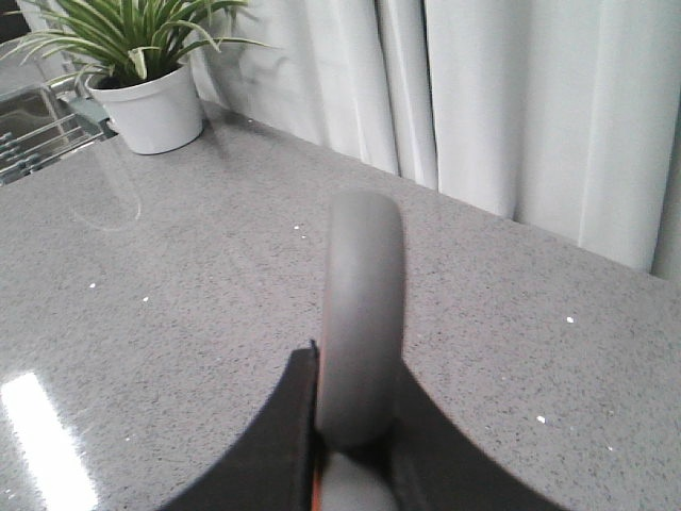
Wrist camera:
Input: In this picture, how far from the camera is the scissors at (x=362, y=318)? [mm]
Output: 68 millimeters.
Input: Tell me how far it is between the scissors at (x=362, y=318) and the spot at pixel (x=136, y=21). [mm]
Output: 914 millimeters.
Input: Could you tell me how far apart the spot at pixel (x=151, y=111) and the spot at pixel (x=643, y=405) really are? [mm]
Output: 830 millimeters.
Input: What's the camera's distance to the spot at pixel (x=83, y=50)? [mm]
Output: 858 millimeters.
